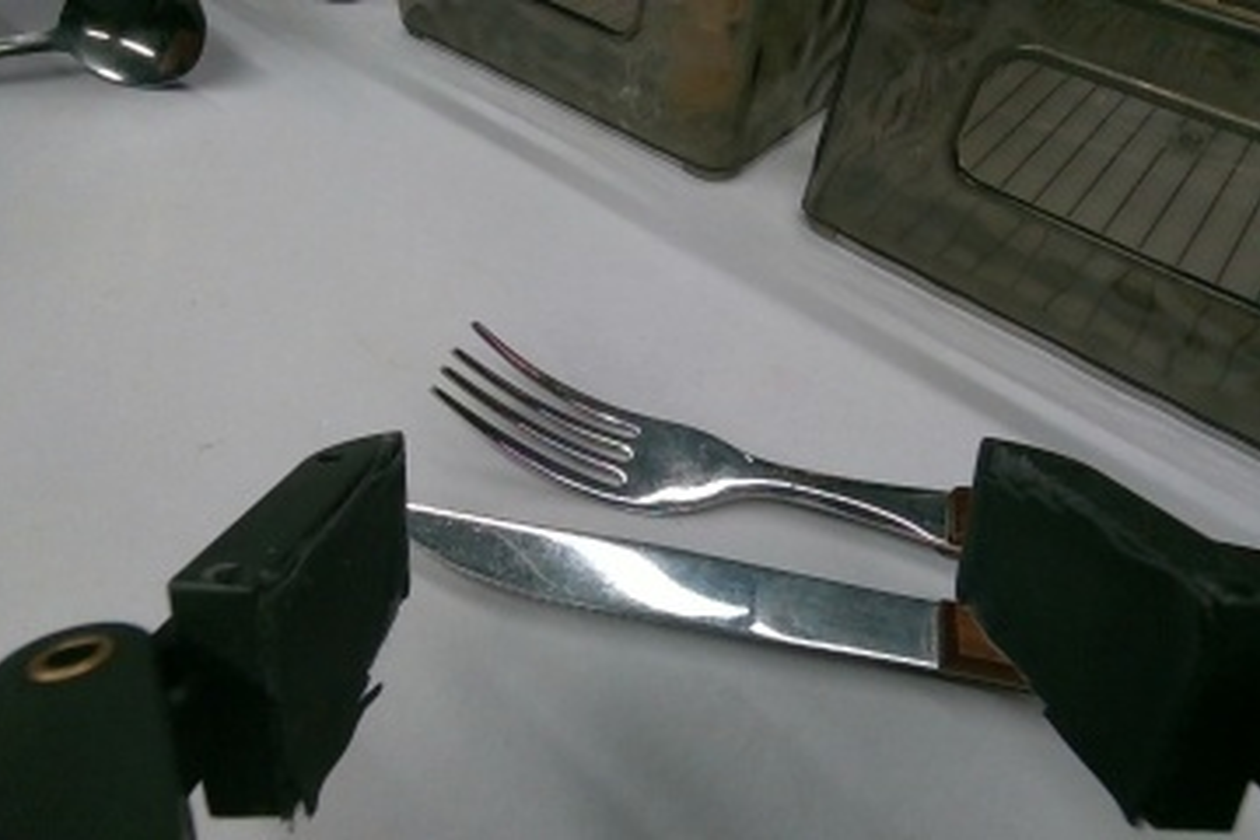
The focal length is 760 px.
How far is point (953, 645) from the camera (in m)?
0.13
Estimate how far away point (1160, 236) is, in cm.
15.6
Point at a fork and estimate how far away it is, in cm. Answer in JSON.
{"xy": [628, 456], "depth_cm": 16.2}
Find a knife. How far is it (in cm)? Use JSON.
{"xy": [663, 586], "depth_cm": 14.2}
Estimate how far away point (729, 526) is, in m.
0.15
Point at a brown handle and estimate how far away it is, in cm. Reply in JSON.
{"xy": [971, 659], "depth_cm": 13.1}
